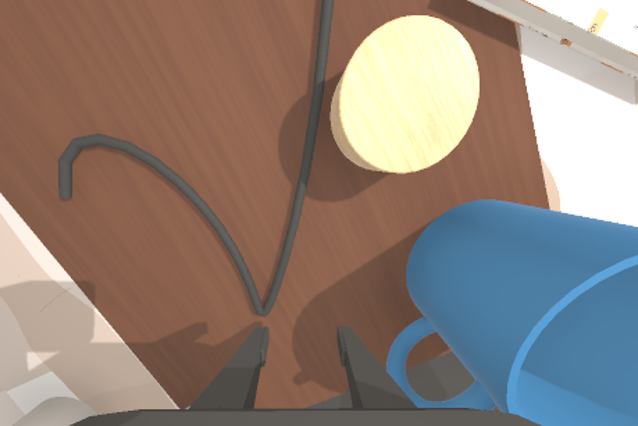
The cylinder: left or right of the hand? From what I can see, right.
What's the left-right separation from the fingertips to the mug at (514, 293)? Something like 2.8 in right.
For alignment with pixel (220, 190), is a rightward move of the end effector required? No
distance from fingertips to pixel (310, 183)? My estimate: 3.2 in.
Is pixel (541, 163) positioned to the left or right of the gripper in this frame? Should be right.
What forward distance along the tool axis separates the fingertips from the cylinder? Something like 0.8 in.
